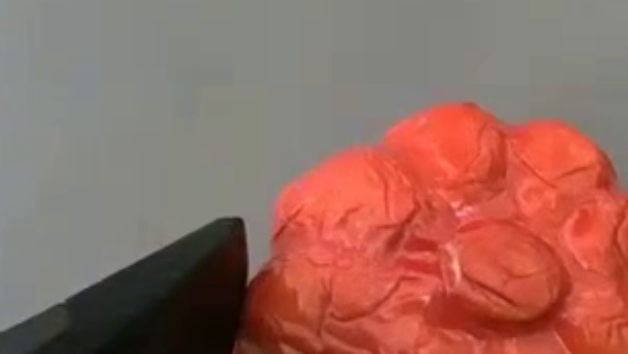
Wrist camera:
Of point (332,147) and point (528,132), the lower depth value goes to point (528,132).
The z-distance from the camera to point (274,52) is 15.6 cm.
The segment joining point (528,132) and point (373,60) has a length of 6.1 cm.
